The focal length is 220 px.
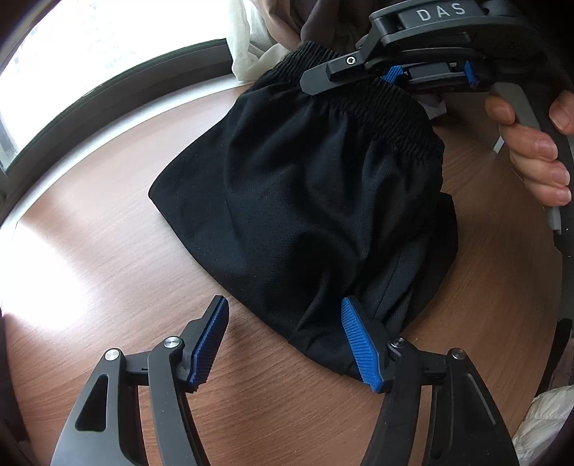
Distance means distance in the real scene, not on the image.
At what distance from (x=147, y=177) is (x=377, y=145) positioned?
0.212 m

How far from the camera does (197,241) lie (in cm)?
14.5

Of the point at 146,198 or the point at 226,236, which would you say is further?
the point at 146,198

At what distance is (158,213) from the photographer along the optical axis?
0.167m

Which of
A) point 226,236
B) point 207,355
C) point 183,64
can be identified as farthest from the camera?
point 183,64

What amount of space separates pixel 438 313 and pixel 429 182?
96mm

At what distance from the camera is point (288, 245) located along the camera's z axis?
11.6cm

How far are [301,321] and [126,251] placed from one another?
14.6 cm

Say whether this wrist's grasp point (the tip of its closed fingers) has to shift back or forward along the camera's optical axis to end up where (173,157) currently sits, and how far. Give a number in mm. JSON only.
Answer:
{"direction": "forward", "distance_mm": 78}

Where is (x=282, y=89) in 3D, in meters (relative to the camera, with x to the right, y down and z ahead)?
(-0.001, -0.108, 0.129)

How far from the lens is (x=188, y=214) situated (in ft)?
0.500

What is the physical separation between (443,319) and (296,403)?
12.0 cm

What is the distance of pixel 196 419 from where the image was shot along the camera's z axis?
92 millimetres

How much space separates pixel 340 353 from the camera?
0.360ft

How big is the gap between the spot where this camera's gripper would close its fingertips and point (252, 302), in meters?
0.019

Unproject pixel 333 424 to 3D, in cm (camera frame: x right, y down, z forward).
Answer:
(2.9, 10.7, 9.5)

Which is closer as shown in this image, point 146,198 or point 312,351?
point 312,351

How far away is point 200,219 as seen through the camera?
149mm

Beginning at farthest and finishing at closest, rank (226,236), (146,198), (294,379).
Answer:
(146,198)
(226,236)
(294,379)

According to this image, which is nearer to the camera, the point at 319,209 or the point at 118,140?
the point at 319,209

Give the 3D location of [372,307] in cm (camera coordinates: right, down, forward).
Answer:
(5.2, 3.8, 12.0)

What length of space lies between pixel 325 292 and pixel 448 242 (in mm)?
121

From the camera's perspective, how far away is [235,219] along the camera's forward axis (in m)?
0.134

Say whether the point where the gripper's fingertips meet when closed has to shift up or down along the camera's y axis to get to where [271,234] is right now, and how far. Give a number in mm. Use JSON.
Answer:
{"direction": "up", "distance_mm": 39}

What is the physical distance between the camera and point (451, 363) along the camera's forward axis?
0.056 m

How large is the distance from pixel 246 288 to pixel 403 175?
11.6 centimetres

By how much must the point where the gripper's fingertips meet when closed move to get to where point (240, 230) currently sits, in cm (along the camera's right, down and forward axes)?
(-2.6, -4.2, 0.0)
